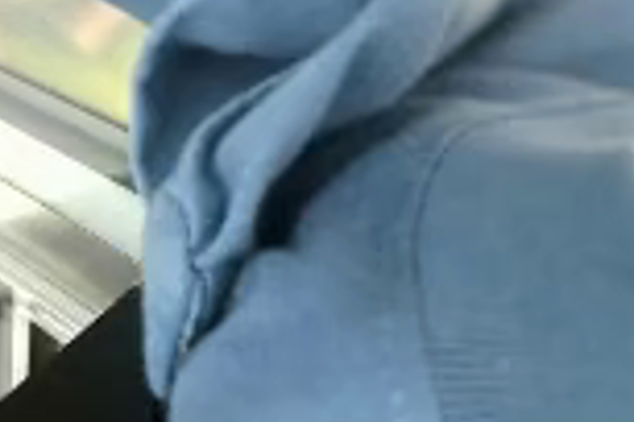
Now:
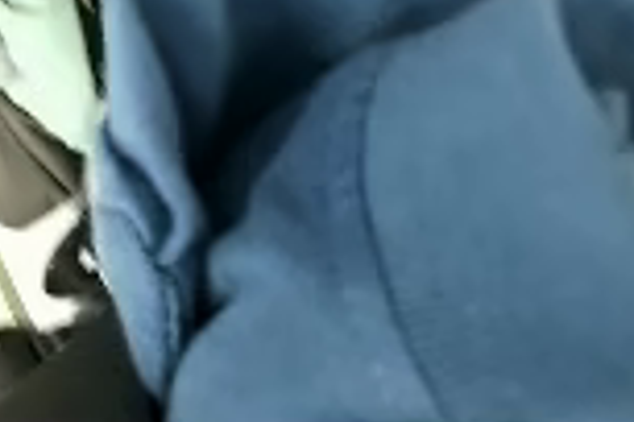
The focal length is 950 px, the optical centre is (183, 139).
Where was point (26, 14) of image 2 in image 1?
out of view
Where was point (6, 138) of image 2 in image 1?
out of view
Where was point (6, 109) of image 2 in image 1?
out of view
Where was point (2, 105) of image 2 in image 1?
out of view
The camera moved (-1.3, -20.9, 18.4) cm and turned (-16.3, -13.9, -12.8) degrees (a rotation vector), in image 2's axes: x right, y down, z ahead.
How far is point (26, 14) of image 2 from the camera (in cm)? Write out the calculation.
Same point in image 1: out of view, so can't triangulate
Depth by eye ~ 54.4 cm
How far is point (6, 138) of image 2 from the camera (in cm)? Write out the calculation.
Same point in image 1: out of view, so can't triangulate
Depth by eye ~ 62.8 cm
